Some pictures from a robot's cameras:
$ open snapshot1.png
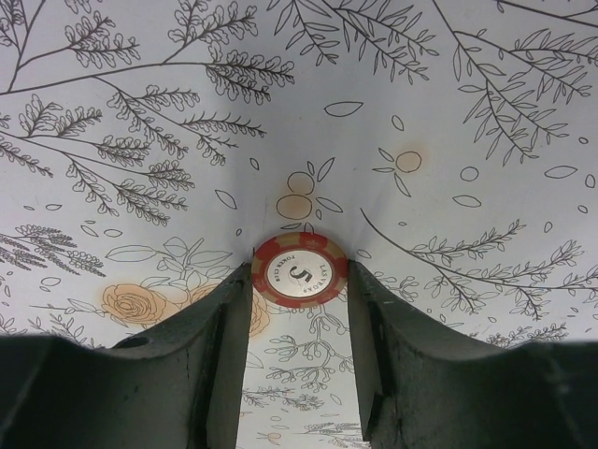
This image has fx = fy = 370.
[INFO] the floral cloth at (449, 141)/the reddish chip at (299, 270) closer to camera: The floral cloth.
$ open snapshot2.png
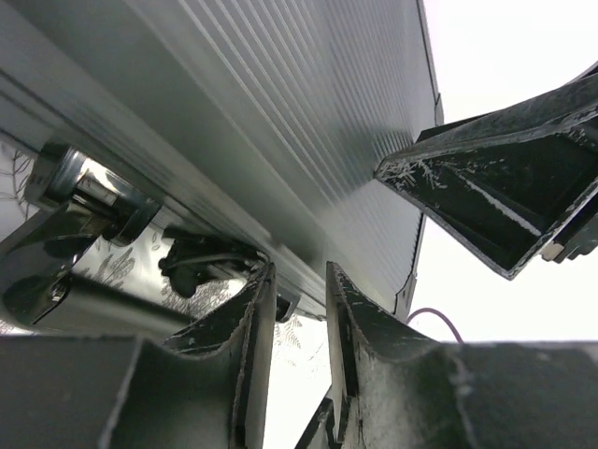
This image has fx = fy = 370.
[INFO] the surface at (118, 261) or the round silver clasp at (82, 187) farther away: The surface at (118, 261).
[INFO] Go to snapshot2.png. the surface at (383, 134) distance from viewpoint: 7.8 in.
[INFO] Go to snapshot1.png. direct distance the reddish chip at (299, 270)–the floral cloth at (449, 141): 2.8 in.
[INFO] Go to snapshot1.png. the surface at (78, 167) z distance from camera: 4.8 in.
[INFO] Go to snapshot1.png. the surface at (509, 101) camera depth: 4.4 in.
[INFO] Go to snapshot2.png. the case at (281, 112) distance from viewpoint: 4.4 in.
